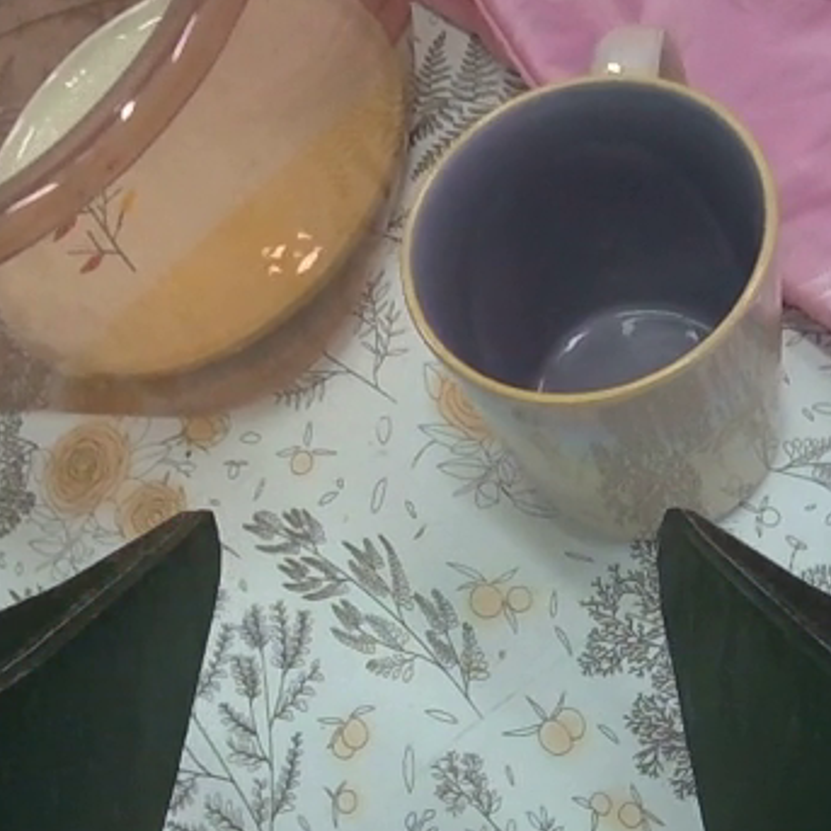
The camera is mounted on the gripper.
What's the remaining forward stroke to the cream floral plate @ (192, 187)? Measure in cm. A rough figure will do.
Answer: 17 centimeters
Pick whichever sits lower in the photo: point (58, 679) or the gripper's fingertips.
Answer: point (58, 679)
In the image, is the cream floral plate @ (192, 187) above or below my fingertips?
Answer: above
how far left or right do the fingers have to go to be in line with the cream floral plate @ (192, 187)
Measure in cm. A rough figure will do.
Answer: left: 8 centimeters
